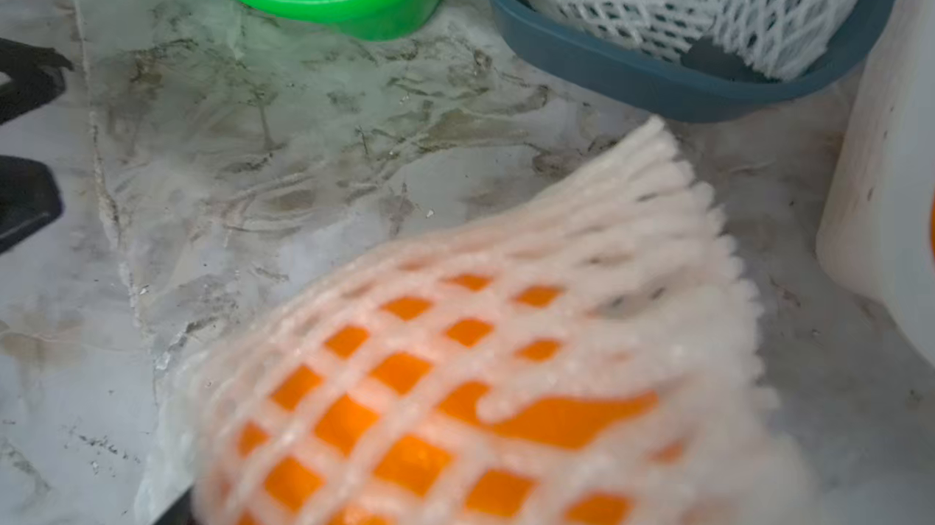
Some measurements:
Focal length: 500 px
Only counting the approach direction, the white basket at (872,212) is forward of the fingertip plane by 54 millimeters.
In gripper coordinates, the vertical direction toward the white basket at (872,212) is up.
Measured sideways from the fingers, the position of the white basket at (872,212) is 109 millimeters to the right.
